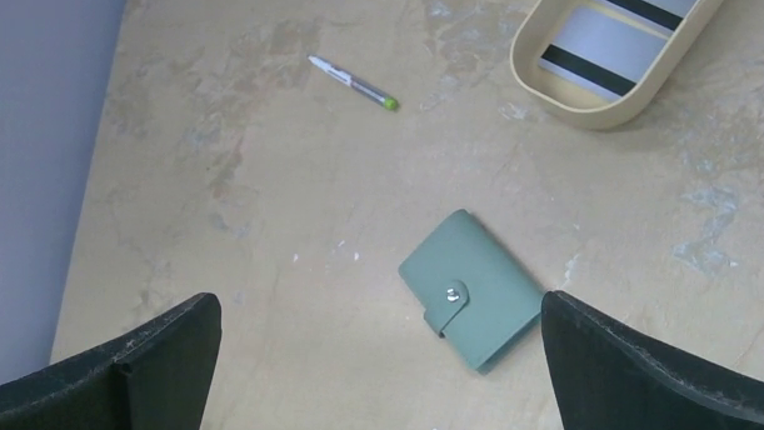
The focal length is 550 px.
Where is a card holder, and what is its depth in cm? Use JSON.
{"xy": [475, 291], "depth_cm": 40.5}
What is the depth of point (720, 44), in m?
0.363
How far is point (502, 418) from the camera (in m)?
0.396
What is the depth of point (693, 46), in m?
0.371
